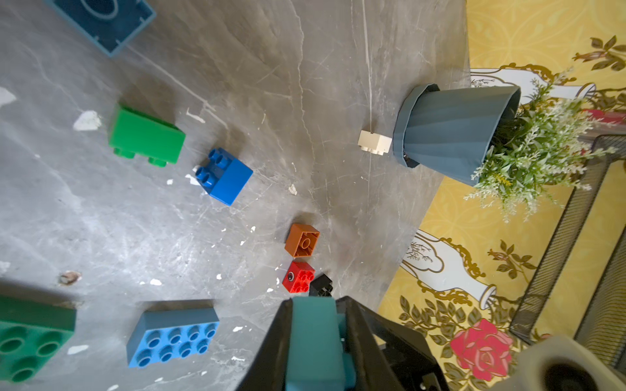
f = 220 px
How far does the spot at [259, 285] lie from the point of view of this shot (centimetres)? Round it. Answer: 27 cm
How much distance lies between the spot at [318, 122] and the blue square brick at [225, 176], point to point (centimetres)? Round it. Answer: 12 cm
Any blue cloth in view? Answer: No
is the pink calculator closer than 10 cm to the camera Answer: No pink calculator in this image
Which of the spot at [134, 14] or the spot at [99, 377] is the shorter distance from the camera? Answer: The spot at [134, 14]
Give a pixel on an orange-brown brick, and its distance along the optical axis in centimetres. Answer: [302, 240], 26 cm
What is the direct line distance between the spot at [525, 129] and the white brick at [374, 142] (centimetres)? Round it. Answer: 18 cm
